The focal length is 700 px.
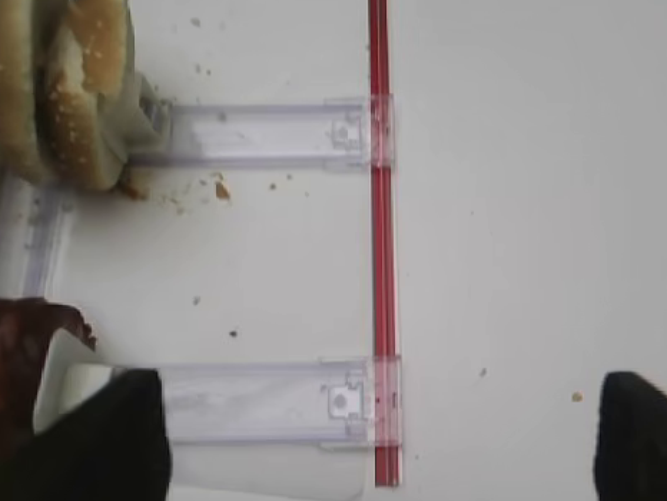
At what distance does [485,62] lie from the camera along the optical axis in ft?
1.227

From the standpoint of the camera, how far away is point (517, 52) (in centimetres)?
37.5

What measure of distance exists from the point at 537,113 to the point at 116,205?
0.220 meters

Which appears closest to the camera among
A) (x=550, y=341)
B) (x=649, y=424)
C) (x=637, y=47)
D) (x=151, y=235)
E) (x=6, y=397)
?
(x=649, y=424)

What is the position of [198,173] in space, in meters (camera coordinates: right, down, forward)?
(-0.068, -0.039, 0.359)

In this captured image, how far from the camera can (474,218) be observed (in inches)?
13.49

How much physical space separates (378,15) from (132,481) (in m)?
0.331

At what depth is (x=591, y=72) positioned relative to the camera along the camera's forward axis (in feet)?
1.210

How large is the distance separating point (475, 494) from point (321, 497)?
65 mm

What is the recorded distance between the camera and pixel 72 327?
0.286 m

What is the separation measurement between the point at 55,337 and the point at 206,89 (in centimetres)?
16.2

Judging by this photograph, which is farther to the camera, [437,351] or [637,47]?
[637,47]

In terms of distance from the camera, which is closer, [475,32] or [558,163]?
[558,163]

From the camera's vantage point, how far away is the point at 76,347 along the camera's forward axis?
11.30 inches

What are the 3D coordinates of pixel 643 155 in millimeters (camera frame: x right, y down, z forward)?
(159, -49, 350)

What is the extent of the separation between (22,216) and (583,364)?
0.276 m

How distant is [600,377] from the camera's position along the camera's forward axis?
0.312 metres

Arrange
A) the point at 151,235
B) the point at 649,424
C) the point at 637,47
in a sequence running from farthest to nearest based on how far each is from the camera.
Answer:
the point at 637,47
the point at 151,235
the point at 649,424

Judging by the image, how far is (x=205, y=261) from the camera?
1.121 feet

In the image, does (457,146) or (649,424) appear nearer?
(649,424)

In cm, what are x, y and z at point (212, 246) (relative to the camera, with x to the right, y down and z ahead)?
(-5.8, -0.2, 34.4)

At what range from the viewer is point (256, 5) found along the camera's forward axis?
0.394m

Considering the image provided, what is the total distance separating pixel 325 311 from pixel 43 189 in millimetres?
154
